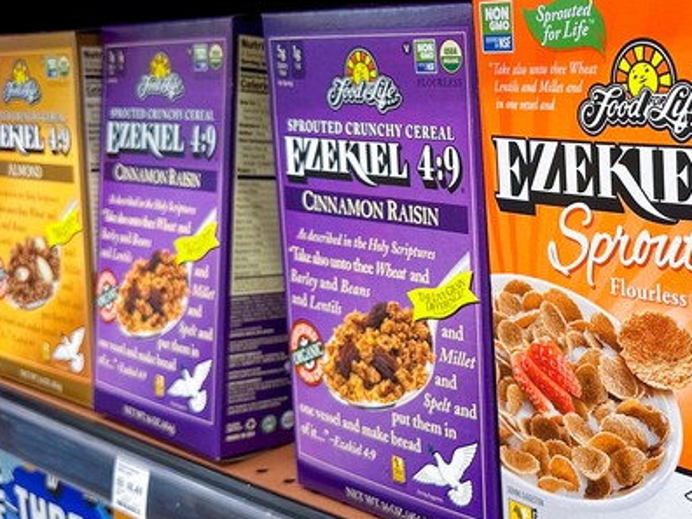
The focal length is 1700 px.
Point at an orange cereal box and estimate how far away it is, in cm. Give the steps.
Position in the image: (41, 203)
Edge pixels: (34, 35), (48, 392)
Size in pixels = sqrt((48 - 34)**2 + (392 - 35)**2) = 357 px
Real size ~ 20.0 cm
Depth = focal length * real size / size in pixels = 1700 * 20.0 / 357 = 95.2 cm
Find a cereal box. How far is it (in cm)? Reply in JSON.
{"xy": [390, 264], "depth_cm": 71.7}
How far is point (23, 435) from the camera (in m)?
0.940
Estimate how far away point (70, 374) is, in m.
0.957
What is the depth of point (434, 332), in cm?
69.7
